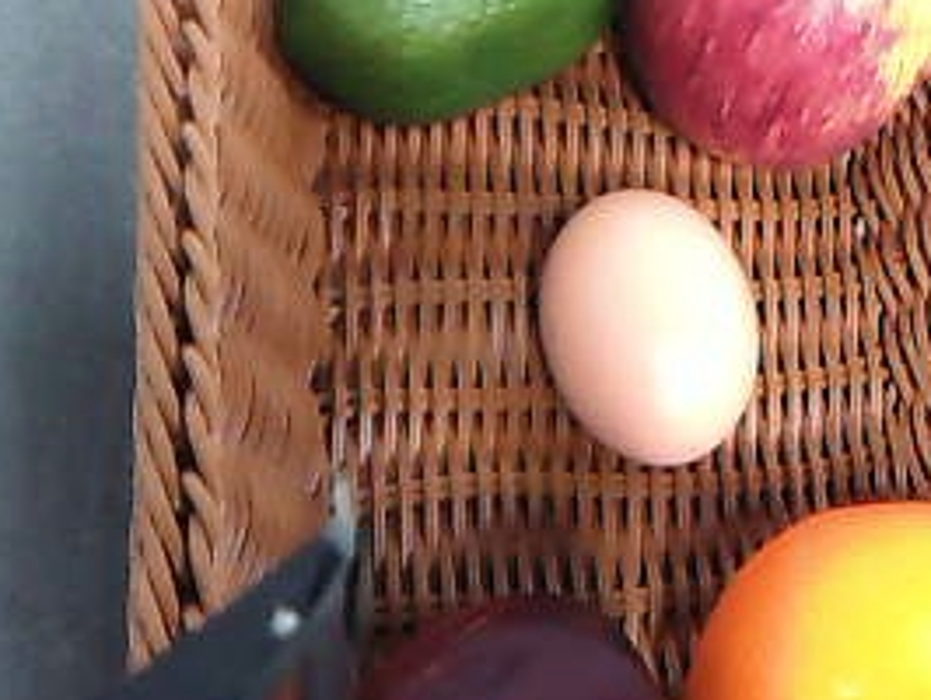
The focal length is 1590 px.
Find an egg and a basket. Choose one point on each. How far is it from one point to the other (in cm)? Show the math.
Egg: at (642, 288), depth: about 31.5 cm
Basket: at (341, 264), depth: about 33.8 cm
Gap in the image plane: about 6.5 cm
Depth gap = 33.8 - 31.5 = 2.3 cm
Total distance = sqrt(gap in the image plane^2 + depth gap^2) = sqrt(6.5^2 + 2.3^2) = 6.9 cm
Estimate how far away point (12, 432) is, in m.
0.311
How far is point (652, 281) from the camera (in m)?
0.315
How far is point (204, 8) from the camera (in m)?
0.293
